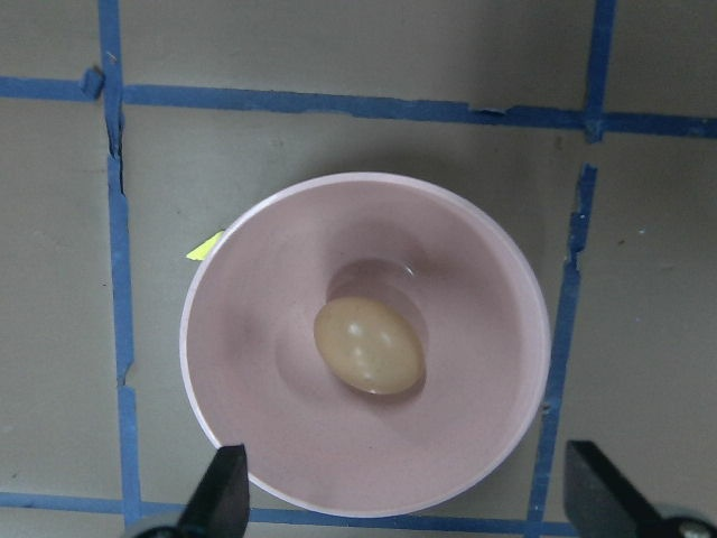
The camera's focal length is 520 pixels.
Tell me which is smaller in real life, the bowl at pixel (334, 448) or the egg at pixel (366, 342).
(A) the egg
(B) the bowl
A
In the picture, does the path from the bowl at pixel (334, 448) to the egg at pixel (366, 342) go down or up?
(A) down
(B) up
B
